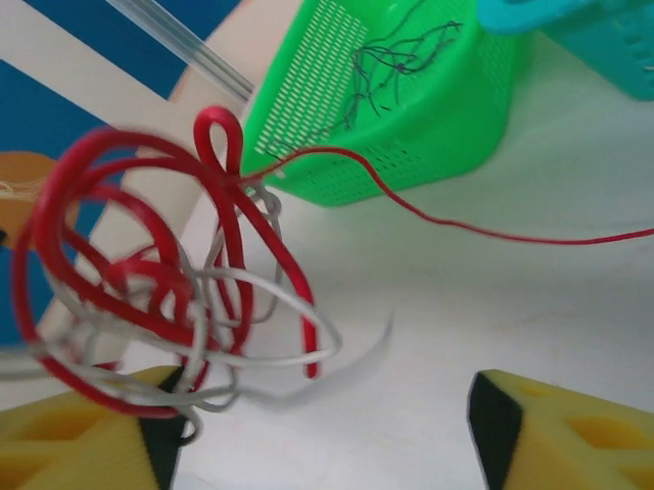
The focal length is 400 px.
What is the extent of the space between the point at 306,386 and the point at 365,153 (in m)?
0.18

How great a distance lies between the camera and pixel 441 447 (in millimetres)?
213

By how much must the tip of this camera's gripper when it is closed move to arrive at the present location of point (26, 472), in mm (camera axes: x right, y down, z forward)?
(-46, 1, -34)

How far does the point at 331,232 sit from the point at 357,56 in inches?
9.53

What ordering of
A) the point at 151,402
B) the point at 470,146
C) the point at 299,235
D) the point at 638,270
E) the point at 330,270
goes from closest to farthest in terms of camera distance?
the point at 151,402, the point at 638,270, the point at 470,146, the point at 330,270, the point at 299,235

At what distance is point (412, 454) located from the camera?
223 mm

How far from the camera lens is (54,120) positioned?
2.199 ft

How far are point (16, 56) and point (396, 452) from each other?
0.80 metres

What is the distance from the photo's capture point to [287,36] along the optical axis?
0.45 m

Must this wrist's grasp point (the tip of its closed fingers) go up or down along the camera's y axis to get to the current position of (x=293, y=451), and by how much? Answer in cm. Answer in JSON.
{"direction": "down", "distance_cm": 11.6}

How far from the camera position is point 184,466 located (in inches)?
15.12

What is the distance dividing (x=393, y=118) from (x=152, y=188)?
0.66m

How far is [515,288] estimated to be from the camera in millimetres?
224

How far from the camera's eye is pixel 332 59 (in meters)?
0.47

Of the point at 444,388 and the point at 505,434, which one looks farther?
the point at 444,388

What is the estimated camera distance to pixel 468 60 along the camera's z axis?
7.93 inches

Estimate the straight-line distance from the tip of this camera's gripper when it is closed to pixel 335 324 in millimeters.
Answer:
230

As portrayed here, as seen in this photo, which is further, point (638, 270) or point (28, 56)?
point (28, 56)

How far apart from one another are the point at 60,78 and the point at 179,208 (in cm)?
29.3

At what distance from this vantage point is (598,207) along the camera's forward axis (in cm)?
21.0

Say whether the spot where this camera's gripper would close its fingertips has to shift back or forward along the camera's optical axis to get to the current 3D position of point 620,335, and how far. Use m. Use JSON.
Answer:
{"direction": "forward", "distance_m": 0.083}

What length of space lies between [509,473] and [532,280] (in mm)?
164

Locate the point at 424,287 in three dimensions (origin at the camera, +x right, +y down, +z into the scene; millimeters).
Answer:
(67, 29, 272)

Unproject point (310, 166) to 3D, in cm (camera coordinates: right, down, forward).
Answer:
(-1.1, -5.6, 28.6)

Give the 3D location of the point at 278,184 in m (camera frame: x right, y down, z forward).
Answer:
(-0.039, -0.051, 0.338)

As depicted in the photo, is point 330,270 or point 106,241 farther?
point 106,241

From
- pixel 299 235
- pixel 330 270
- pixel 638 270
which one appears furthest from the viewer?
pixel 299 235
